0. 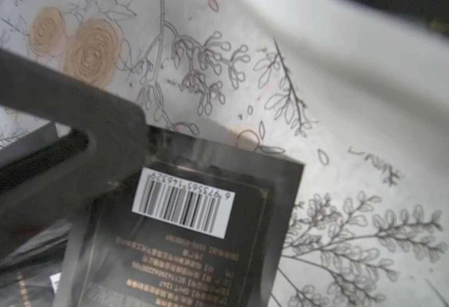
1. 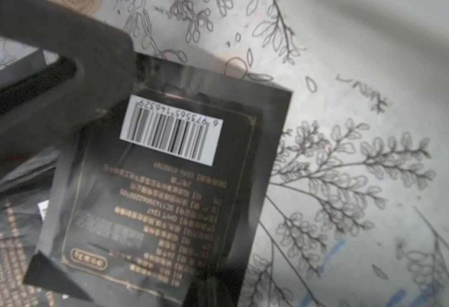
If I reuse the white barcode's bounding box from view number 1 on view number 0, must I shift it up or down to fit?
Down.
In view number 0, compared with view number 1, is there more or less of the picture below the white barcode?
Less.
